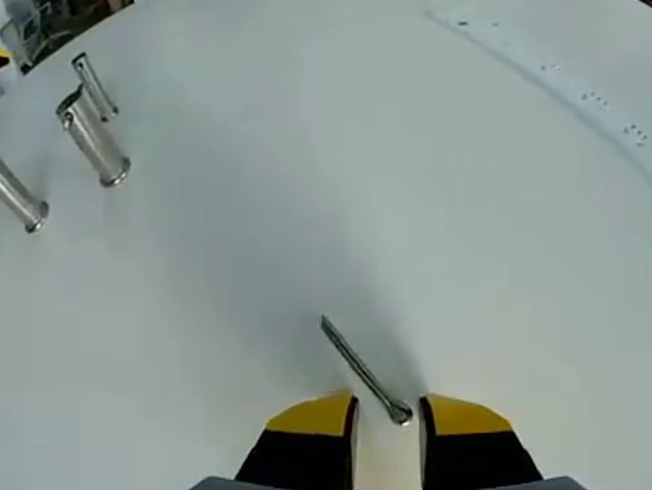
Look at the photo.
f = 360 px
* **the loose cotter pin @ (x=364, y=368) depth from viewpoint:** 131 millimeters
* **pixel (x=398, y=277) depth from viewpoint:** 149 millimeters
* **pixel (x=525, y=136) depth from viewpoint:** 184 millimeters
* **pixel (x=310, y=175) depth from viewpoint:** 184 millimeters
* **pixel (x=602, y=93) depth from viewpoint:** 204 millimeters
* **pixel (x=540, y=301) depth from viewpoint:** 134 millimeters
